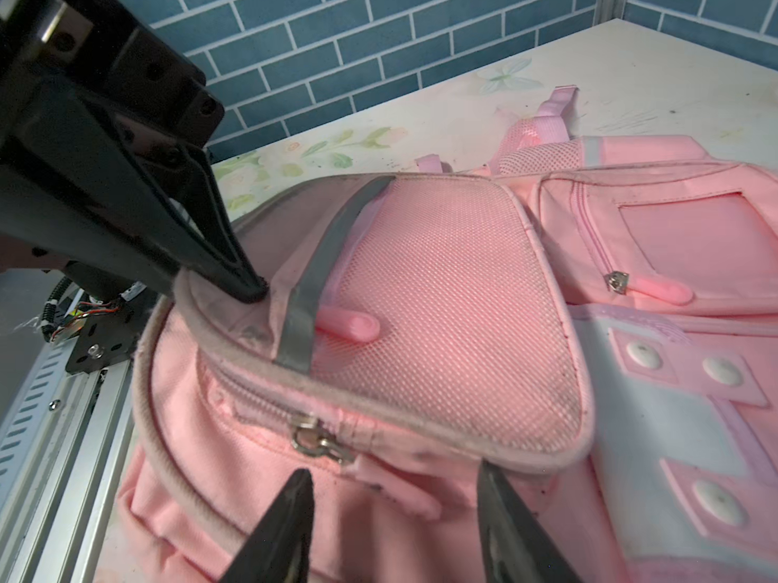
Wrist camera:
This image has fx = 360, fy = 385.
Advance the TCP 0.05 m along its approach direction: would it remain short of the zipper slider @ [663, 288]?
Yes
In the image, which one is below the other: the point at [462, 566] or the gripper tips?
The point at [462, 566]
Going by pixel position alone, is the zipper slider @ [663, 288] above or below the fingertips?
Above
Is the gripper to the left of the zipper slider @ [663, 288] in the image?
Yes
